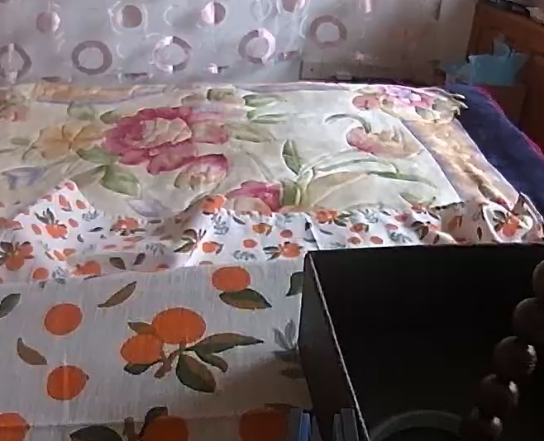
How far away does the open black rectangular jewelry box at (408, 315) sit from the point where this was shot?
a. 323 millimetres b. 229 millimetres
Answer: b. 229 millimetres
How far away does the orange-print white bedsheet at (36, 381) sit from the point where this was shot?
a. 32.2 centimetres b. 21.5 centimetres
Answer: b. 21.5 centimetres
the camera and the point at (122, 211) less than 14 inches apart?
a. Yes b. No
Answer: b. No
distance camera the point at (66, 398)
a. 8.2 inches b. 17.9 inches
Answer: a. 8.2 inches
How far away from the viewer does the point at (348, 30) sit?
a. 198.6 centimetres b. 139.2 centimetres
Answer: a. 198.6 centimetres
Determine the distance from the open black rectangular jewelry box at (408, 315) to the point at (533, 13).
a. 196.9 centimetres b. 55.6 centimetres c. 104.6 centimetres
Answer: a. 196.9 centimetres
